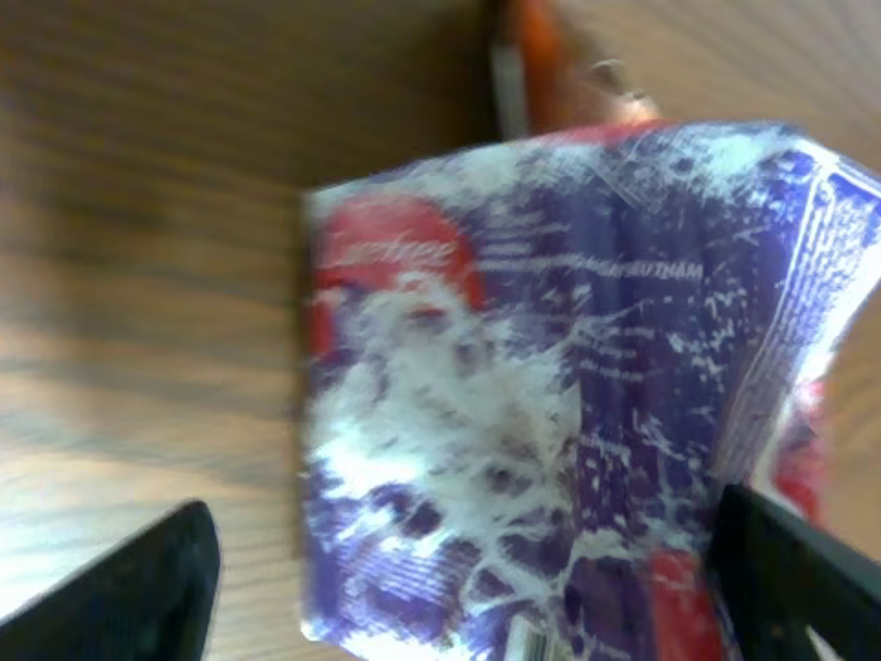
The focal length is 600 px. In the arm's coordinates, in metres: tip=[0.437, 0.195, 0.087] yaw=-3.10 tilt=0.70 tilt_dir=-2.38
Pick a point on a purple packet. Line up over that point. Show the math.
Purple packet: at (593, 287)
Going straight down, the gripper lands at: (280, 448)
Error right in the picture: about 0.024 m
Error up in the picture: about 0.042 m
Picture right, in the arm's axes = (cos(yaw), sin(yaw)) = (cos(-3.10), sin(-3.10)) = (-0.999, -0.042)
Picture up, in the arm's axes = (-sin(yaw), cos(yaw)) = (0.042, -0.999)
Move = error right * picture right + error up * picture up = 0.024 * (-0.999, -0.042) + 0.042 * (0.042, -0.999) = (-0.022, -0.043) m
New position = tip + move = (0.437, 0.195) + (-0.022, -0.043) = (0.415, 0.152) m
Distance to move = sqrt((-0.022)^2 + (-0.043)^2) = 0.048 m
Lined up before the move (within 0.02 m)? 0.048 >= 0.02, so no
